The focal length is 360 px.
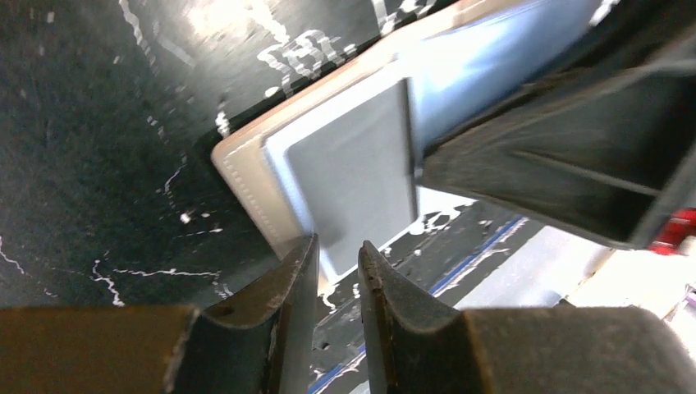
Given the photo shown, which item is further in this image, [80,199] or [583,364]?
[80,199]

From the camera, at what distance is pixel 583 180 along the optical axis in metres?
0.130

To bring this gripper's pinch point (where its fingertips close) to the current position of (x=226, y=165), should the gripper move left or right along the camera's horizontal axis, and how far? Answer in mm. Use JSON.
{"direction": "left", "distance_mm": 34}

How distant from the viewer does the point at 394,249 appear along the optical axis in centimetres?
20.8

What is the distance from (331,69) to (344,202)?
2.13 inches

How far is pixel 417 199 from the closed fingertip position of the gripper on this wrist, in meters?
0.052

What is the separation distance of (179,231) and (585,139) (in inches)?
5.65

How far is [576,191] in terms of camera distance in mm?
133

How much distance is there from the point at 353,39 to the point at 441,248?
6.65 inches

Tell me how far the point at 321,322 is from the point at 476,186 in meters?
0.121

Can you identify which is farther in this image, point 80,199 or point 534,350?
point 80,199

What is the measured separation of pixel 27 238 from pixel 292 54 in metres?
0.090

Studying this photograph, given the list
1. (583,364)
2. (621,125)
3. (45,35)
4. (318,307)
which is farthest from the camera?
(318,307)

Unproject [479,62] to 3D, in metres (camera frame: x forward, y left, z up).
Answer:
(0.147, -0.057, 0.057)

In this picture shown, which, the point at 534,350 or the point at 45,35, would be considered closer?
the point at 534,350

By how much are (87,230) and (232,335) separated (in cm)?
8.4

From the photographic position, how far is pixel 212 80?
0.100 m

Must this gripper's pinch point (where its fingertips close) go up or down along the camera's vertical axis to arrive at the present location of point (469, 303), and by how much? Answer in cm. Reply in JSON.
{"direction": "down", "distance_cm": 8.3}

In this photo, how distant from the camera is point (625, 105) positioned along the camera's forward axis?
0.371 ft

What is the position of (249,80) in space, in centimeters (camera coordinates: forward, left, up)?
(10.6, 2.7, 3.6)

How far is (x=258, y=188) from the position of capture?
0.122 metres

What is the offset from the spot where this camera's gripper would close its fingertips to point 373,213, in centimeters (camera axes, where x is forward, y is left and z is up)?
(1.5, -1.7, 1.1)

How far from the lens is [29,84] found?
78 mm

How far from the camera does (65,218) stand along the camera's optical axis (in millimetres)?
97

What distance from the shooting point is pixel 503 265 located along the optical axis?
0.347 meters

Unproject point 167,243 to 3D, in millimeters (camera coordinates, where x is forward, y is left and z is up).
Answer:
(119, 59, -14)

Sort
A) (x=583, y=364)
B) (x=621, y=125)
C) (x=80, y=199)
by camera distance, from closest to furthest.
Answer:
(x=583, y=364)
(x=80, y=199)
(x=621, y=125)
